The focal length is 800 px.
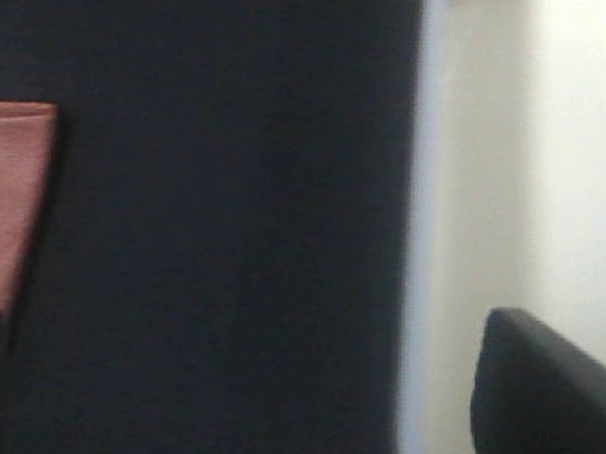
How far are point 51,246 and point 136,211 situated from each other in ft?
0.170

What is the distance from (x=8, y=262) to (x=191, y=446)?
143mm

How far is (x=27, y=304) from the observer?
1.441 feet

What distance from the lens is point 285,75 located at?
489 mm

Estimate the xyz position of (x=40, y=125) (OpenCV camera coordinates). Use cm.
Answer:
(-15.8, -6.1, 46.9)

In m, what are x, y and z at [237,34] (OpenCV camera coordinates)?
(-0.042, -0.123, 0.501)

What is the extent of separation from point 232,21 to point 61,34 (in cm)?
11.2

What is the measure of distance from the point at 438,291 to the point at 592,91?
0.153 meters

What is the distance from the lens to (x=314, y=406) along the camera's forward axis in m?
0.419

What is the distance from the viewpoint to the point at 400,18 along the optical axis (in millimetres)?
502

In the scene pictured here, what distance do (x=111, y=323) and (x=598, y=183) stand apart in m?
0.278

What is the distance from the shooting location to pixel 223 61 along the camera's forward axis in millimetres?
494

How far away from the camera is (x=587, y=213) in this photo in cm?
45.1

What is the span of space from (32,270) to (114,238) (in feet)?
0.160

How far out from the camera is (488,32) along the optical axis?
491 millimetres

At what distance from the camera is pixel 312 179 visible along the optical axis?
1.521ft

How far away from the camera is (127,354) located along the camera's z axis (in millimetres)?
430

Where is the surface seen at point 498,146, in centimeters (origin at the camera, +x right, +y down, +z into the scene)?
(11.1, -4.7, 46.5)

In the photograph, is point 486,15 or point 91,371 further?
point 486,15
